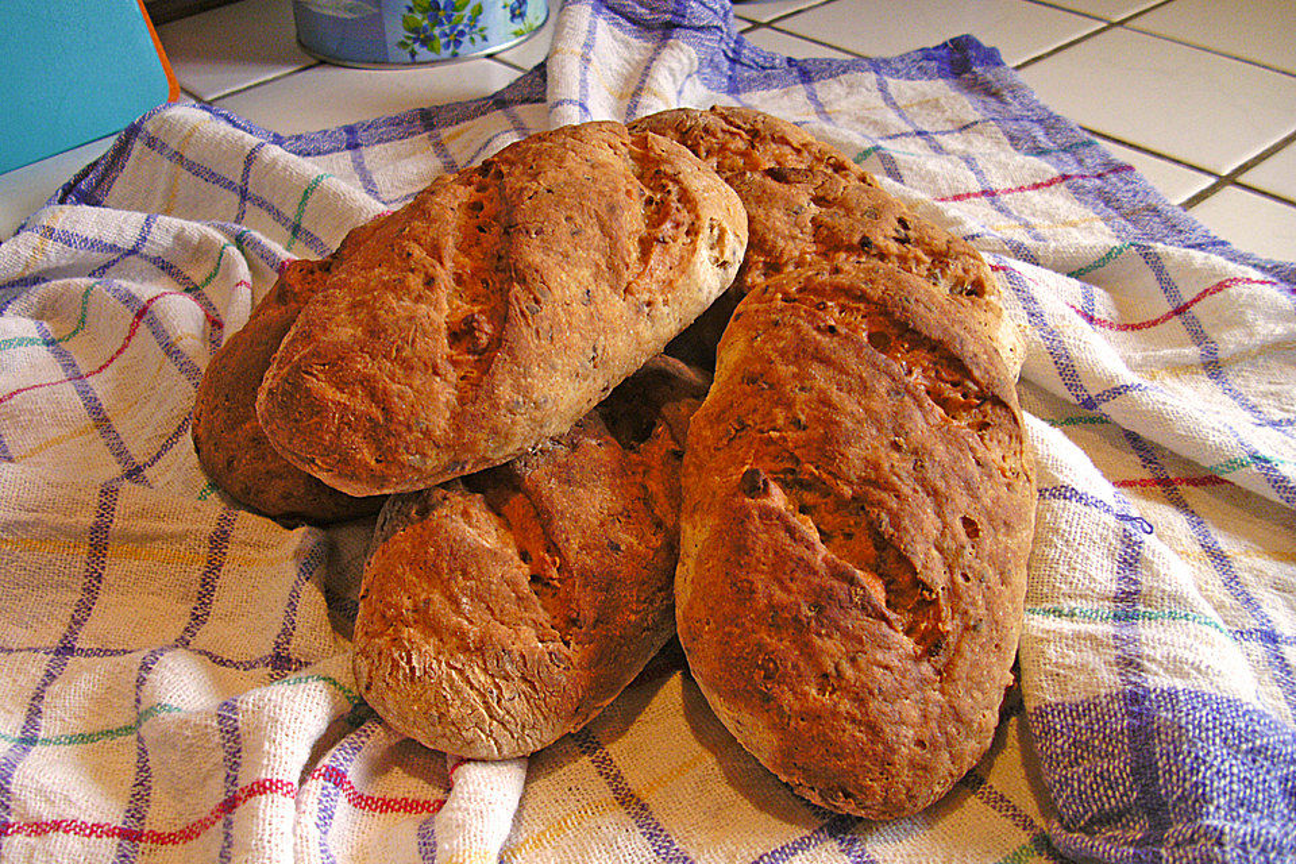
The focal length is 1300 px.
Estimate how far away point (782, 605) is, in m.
0.433
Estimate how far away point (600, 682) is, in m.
0.468
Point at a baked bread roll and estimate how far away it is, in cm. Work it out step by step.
Position in the image: (855, 537)
Endpoints: (851, 266), (863, 813)
Apparent span = √((863 - 851)² + (813 - 266)²) = 547 px
Physical span ≈ 19.0 cm
Distance from the camera = focal length · physical span / apparent span = 1300 · 19.0 / 547 = 45.2 cm
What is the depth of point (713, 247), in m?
0.517
